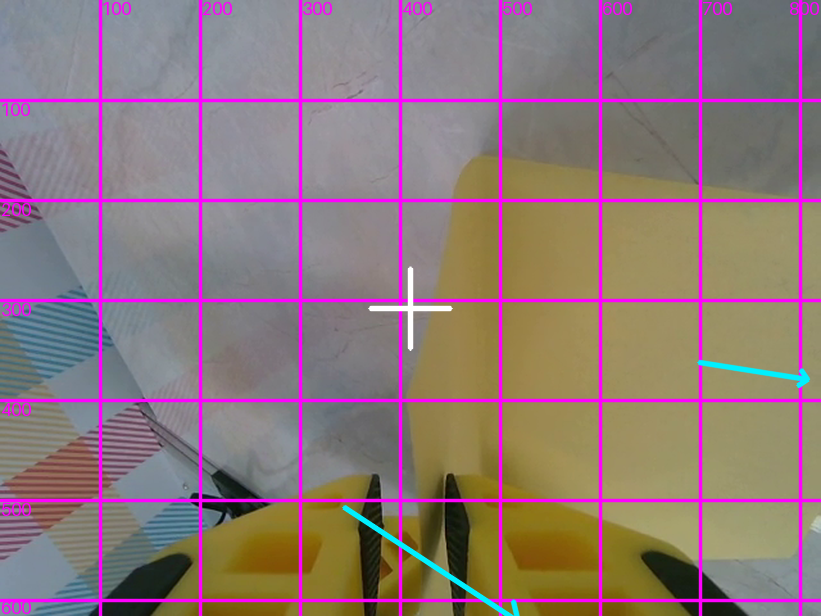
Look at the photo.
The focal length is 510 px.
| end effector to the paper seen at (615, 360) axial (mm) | 50 |
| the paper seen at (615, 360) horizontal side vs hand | right |
